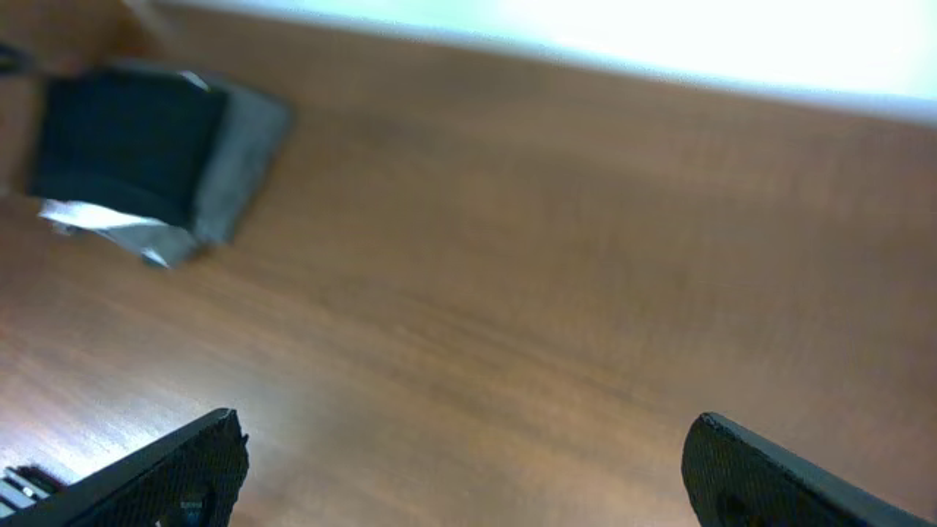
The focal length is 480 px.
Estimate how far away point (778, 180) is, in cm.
53.8
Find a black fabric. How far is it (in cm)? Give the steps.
Position in the image: (132, 123)
Edges: (44, 123), (206, 157)
Size in pixels = √((206 − 44)² + (157 − 123)²) = 166 px
Physical size ≈ 22.6 cm
Depth = focal length × physical size / size in pixels = 480 × 22.6 / 166 = 65.3 cm
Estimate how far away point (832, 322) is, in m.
0.476
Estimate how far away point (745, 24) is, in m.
0.504
